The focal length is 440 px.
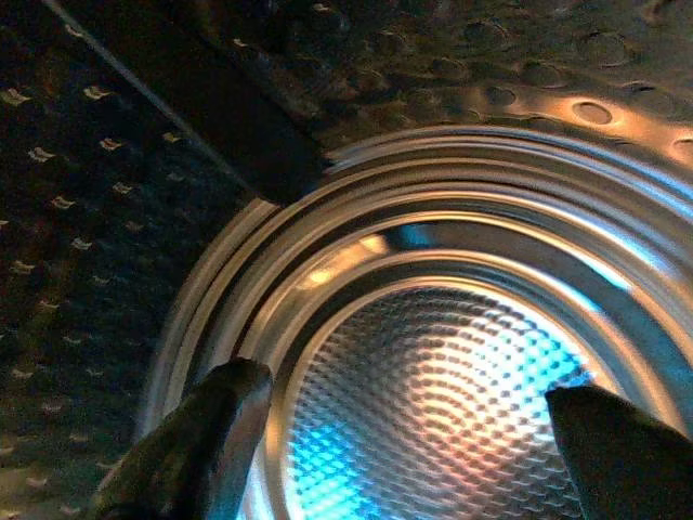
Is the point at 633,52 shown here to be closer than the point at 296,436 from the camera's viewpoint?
Yes

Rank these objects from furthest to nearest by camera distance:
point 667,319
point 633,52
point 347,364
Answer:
point 347,364
point 667,319
point 633,52

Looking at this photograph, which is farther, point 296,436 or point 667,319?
point 296,436

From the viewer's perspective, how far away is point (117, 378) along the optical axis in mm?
411

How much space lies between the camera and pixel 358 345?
0.44m

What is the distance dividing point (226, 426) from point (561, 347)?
1.193ft

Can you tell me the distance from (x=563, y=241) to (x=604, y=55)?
15.2 cm

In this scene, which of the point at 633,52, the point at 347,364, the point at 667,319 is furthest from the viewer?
the point at 347,364

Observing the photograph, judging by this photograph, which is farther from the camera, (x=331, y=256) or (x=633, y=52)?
(x=331, y=256)

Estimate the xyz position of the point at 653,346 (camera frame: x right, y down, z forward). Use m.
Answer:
(0.234, 0.062, 0.327)

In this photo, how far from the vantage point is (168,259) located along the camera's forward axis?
0.42 metres

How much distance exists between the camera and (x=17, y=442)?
0.33m

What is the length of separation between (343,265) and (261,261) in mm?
85

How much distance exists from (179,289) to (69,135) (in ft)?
0.58

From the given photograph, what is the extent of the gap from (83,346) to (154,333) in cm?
6.1

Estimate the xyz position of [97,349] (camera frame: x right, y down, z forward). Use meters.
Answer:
(-0.227, 0.078, 0.399)

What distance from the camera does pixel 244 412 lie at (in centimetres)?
7.9

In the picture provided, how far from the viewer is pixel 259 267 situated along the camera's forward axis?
1.466 feet

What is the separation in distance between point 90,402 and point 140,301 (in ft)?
0.32

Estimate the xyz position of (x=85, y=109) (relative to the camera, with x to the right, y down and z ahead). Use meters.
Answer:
(-0.183, -0.109, 0.303)

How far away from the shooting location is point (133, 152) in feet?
1.16

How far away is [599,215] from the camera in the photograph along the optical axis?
1.084 ft

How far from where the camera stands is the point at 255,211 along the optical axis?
426mm
